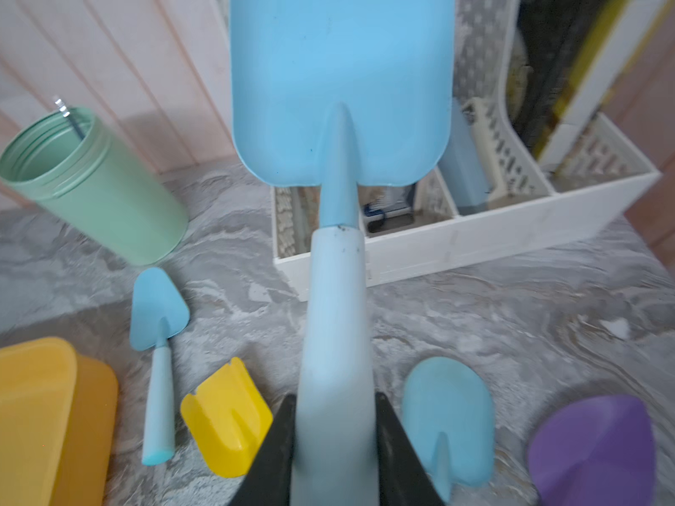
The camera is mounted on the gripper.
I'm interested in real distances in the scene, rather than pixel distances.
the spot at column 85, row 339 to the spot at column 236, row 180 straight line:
11.2 in.
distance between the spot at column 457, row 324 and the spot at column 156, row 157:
19.9 in.
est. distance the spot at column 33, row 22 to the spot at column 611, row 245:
26.8 in.
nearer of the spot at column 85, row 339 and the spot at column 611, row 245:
The spot at column 611, row 245.
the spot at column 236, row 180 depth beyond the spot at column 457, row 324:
6.6 in.
